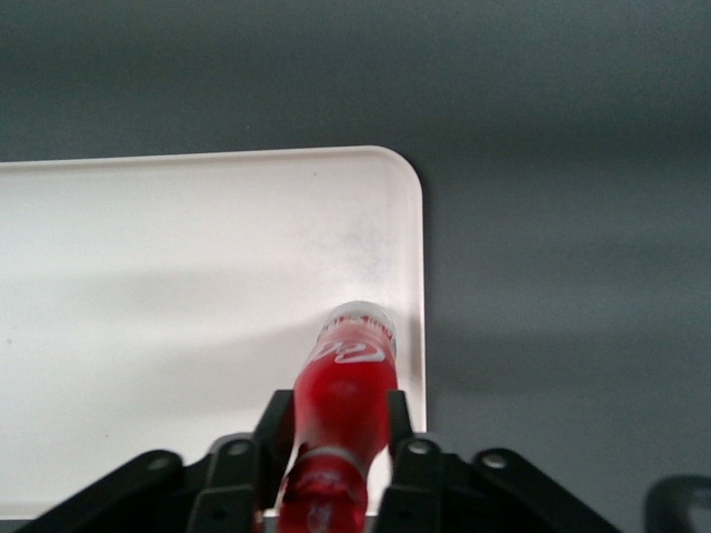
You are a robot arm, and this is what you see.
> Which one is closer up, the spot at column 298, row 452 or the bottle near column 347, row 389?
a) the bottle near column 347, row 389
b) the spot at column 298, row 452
b) the spot at column 298, row 452
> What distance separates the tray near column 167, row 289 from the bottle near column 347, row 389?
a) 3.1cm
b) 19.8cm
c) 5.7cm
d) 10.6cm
b) 19.8cm
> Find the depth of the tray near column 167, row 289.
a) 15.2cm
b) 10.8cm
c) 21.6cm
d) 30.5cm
d) 30.5cm
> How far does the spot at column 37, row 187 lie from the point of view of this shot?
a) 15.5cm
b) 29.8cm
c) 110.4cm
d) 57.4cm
b) 29.8cm
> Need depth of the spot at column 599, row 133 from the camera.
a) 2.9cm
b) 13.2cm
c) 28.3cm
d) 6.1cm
c) 28.3cm
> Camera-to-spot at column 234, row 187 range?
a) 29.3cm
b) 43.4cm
a) 29.3cm
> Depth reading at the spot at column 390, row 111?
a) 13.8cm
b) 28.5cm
b) 28.5cm
